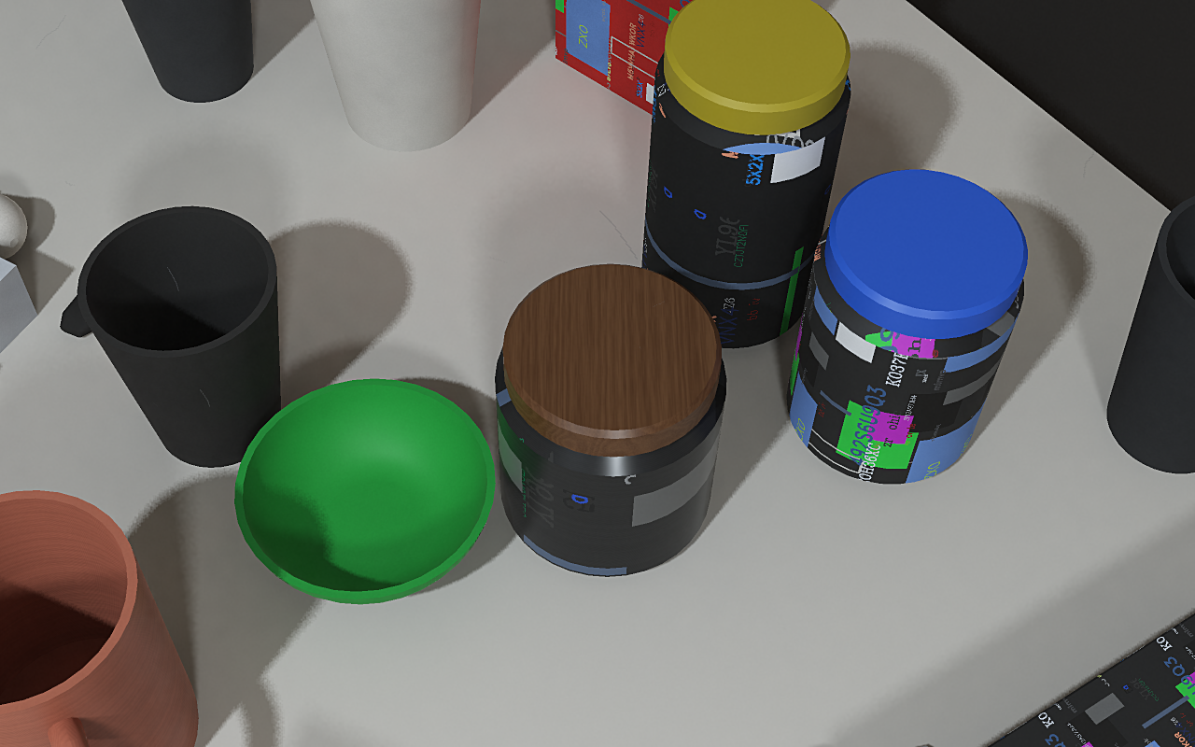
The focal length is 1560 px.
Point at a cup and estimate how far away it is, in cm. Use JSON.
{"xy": [188, 304], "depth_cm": 61.5}
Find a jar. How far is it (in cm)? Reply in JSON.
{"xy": [905, 324], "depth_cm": 53.9}
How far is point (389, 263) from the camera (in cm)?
68.2
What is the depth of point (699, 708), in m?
0.563
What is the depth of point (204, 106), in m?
0.737
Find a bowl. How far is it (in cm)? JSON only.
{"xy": [365, 490], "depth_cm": 60.9}
